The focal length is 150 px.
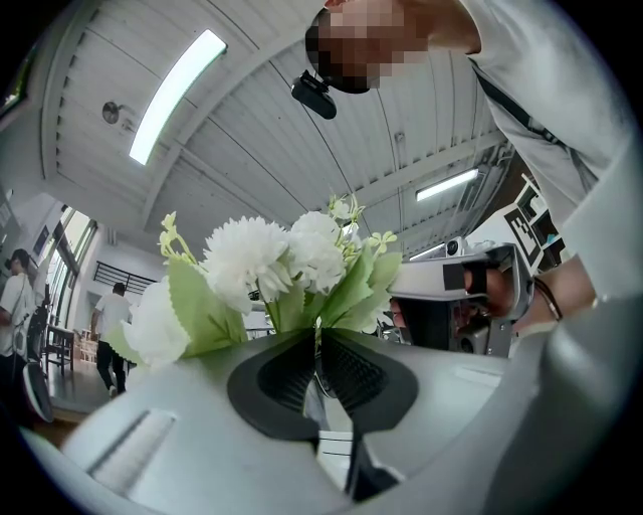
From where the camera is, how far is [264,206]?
6.854 ft

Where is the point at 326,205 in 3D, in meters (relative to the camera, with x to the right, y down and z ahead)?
(0.106, -0.818, 2.347)

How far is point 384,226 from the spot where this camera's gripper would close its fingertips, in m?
3.58

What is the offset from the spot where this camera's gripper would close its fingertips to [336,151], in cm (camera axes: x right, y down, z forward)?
(18.9, -130.2, 147.1)

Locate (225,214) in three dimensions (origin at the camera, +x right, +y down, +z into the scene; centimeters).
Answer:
(-139.3, -63.0, 201.4)

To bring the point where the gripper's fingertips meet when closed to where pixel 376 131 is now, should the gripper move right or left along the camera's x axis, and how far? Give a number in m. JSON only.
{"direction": "right", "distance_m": 0.653}

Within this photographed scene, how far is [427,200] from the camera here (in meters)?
2.72

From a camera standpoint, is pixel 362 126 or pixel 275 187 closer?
pixel 362 126

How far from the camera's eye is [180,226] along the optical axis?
1.92 meters

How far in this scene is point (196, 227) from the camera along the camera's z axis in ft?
6.73

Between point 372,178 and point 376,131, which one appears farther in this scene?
point 372,178

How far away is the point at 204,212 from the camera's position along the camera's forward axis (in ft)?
6.11

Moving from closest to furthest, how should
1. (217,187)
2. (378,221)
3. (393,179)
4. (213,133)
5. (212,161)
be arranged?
(213,133)
(212,161)
(217,187)
(393,179)
(378,221)

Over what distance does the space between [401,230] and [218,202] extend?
3.96 m

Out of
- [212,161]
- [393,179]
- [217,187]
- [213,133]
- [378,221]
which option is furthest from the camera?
[378,221]

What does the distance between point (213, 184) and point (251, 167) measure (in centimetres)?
53.9

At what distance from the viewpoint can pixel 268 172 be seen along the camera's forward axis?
1.64m

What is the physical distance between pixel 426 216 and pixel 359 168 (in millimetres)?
2571

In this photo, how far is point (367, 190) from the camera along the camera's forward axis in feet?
6.94

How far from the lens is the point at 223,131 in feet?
3.54

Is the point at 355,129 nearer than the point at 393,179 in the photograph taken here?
Yes

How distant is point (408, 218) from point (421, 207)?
15.59 inches

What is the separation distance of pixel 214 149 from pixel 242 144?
12.18 inches

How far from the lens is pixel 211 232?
7.392 feet

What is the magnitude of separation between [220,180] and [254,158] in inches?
20.28

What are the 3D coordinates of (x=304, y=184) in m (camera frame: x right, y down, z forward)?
(-0.193, -0.972, 1.920)
